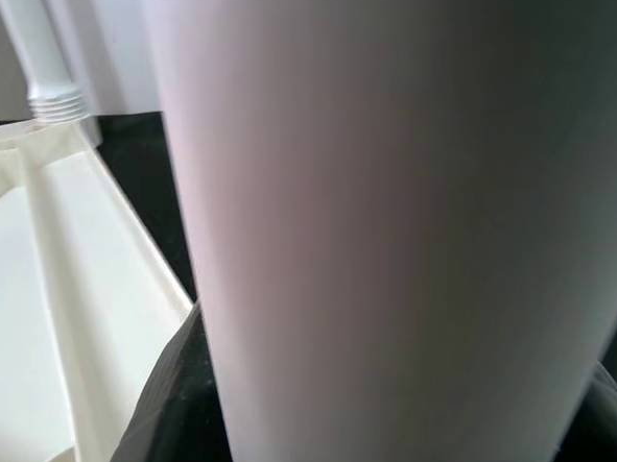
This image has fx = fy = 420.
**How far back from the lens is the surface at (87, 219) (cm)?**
33.3 cm

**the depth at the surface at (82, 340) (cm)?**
21.7 cm

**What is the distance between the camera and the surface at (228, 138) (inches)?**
1.9 in

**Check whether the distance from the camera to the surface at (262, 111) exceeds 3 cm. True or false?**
true

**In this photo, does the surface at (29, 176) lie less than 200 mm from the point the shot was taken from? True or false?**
false

